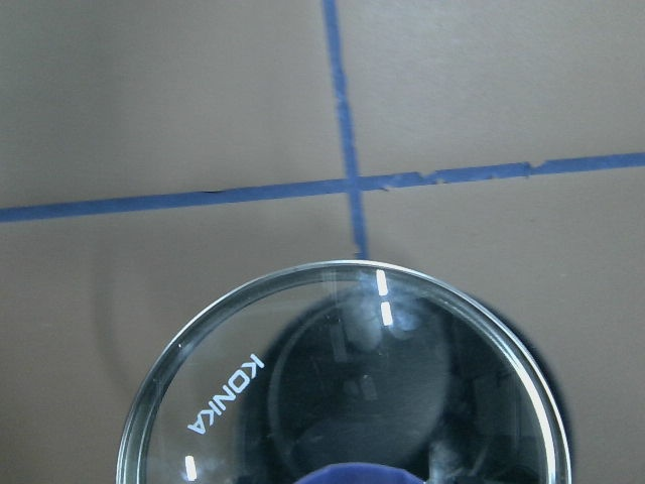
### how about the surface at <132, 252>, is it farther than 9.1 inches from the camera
yes

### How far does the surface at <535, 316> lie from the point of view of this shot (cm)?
roughly 33.1 centimetres

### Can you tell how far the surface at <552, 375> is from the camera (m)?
roughly 0.329 metres

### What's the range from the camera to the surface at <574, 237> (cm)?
roughly 33.5 centimetres

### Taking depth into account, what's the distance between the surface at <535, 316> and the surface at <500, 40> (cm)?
roughly 20.0 centimetres

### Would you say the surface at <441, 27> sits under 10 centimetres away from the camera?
no

